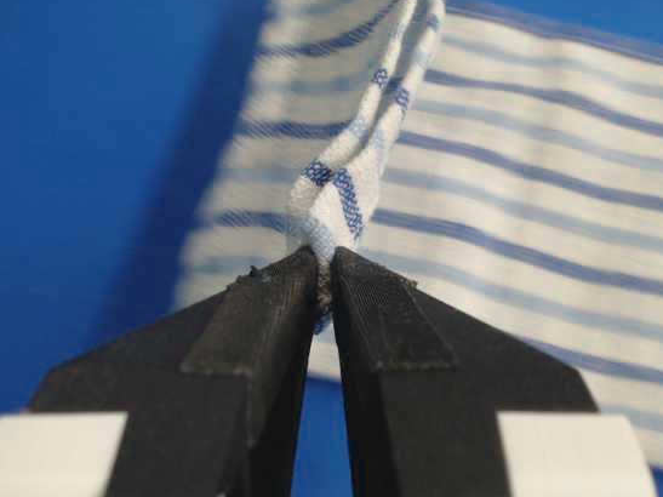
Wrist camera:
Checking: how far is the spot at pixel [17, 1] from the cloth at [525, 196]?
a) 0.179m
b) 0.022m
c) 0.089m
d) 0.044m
a
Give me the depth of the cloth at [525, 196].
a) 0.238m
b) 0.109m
a
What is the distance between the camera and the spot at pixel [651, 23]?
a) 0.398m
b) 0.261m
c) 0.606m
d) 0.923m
b
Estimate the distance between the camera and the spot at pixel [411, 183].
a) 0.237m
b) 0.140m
a
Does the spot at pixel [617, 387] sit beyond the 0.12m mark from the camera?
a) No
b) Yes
a
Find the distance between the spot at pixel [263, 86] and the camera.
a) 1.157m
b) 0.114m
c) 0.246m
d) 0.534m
c
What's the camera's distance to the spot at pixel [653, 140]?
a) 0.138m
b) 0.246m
b
